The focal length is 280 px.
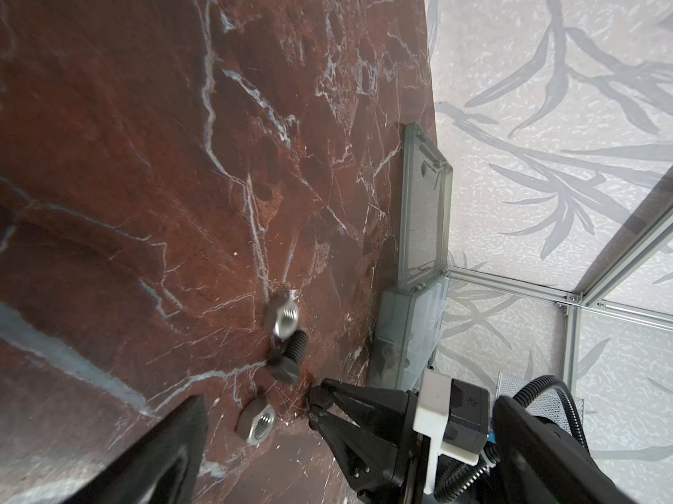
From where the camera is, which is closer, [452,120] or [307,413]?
[307,413]

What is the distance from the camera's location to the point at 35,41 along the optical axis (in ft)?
0.290

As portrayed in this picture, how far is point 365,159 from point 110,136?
0.685 ft

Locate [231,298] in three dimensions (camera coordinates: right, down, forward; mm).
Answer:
(-60, 25, 169)

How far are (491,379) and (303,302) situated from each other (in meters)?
0.809

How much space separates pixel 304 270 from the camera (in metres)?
0.226

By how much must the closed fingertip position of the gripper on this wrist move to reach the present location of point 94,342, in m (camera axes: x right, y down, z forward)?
(-0.098, -0.018, 0.021)

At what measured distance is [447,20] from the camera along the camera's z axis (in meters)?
0.373

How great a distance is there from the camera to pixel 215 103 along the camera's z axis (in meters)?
0.139

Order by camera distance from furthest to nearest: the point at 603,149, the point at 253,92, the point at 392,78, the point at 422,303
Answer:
the point at 603,149 → the point at 422,303 → the point at 392,78 → the point at 253,92

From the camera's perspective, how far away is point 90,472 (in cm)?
12.2

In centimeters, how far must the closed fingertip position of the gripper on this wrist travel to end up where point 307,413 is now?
20.1

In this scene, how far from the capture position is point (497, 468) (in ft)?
0.709

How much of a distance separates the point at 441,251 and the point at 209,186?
57.1 centimetres

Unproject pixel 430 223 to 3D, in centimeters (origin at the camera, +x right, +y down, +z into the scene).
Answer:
(18.8, -5.3, 55.1)

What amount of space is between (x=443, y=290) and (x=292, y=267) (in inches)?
15.89

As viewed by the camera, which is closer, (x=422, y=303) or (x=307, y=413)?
(x=307, y=413)

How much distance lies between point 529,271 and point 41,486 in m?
0.971

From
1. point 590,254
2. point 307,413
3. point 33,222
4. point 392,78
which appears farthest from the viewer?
point 590,254

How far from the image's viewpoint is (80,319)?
0.110 metres

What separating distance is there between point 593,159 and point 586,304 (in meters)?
0.495

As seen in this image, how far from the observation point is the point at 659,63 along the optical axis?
31.7 cm

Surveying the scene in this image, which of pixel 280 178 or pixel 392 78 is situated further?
pixel 392 78

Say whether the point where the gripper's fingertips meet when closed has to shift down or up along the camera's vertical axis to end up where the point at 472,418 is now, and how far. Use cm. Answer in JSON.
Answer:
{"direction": "down", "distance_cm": 4.8}

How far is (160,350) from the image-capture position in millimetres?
138

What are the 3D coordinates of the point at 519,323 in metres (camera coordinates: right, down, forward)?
(0.564, 0.205, 0.837)

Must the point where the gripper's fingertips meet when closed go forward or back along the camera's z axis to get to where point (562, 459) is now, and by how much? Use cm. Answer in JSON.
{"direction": "back", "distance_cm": 3.1}
